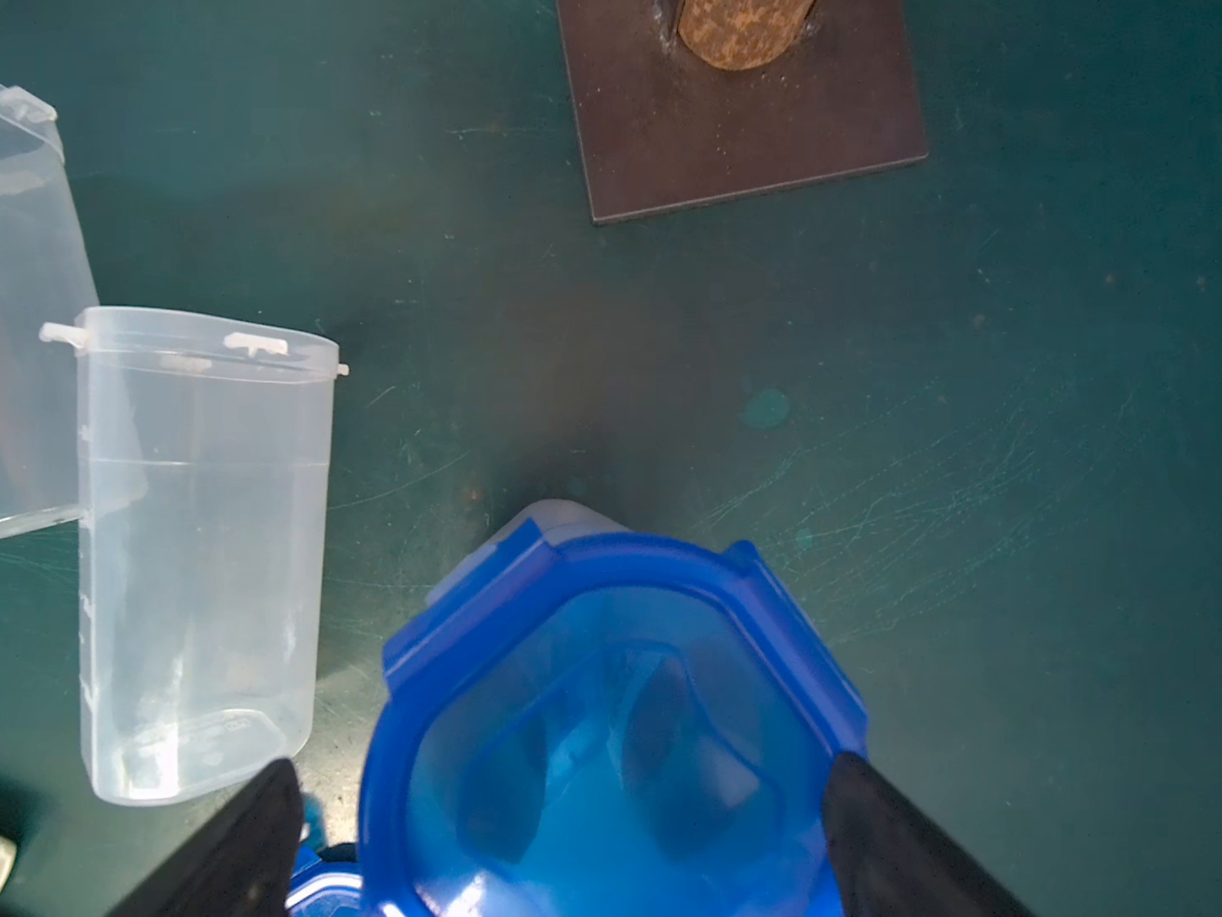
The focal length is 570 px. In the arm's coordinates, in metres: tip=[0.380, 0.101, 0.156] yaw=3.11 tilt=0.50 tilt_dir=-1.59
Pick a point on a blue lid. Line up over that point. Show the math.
Blue lid: pixel (624, 711)
Going straight down, the gripper lands at: (553, 778)
Offset right in the picture ~ 0.014 m
Offset up in the picture ~ 0.009 m
Picture right, in the arm's axes = (cos(yaw), sin(yaw)) = (cos(3.11), sin(3.11)) = (-1.000, 0.032)
Picture up, in the arm's axes = (-sin(yaw), cos(yaw)) = (-0.032, -1.000)
Move = offset right * picture right + offset up * picture up = 0.014 * (-1.000, 0.032) + 0.009 * (-0.032, -1.000) = (-0.014, -0.009) m
Target = tip + move = (0.380, 0.101) + (-0.014, -0.009) = (0.366, 0.092) m
Length of the move = sqrt((-0.014)**2 + (-0.009)**2) = 0.017 m
Already lined up (within 0.02 m)? 0.017 < 0.02, so yes
